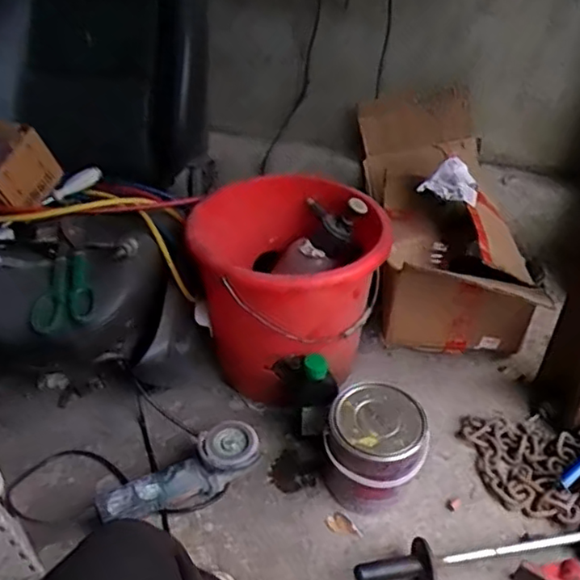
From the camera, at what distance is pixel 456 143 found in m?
1.674

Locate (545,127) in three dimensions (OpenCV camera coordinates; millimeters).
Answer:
(657, -418, 1633)

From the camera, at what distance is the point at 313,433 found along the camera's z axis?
1235 mm

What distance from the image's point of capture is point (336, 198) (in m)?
1.377

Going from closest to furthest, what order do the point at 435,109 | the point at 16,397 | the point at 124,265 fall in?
the point at 124,265, the point at 16,397, the point at 435,109

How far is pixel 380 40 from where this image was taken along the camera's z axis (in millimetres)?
1451

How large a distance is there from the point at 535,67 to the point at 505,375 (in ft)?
2.422

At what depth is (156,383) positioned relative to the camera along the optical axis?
127.8cm

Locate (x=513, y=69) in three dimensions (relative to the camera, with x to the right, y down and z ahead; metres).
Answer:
(0.536, -0.528, 1.526)

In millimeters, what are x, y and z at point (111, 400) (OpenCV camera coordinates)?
(-377, 232, 1336)

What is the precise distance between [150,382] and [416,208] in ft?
2.669

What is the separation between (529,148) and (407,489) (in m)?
1.000

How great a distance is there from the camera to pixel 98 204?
4.181 feet

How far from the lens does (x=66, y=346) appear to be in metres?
1.116

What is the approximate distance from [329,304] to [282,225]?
0.358 m

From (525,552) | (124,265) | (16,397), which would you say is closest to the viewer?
(525,552)

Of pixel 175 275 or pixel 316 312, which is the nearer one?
pixel 316 312

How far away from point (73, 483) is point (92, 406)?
0.194 metres

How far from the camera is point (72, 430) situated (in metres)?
1.277

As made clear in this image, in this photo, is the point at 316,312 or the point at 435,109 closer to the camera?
the point at 316,312

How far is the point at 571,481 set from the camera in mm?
1121

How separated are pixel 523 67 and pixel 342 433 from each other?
1017 mm

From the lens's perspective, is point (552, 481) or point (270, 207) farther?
point (270, 207)
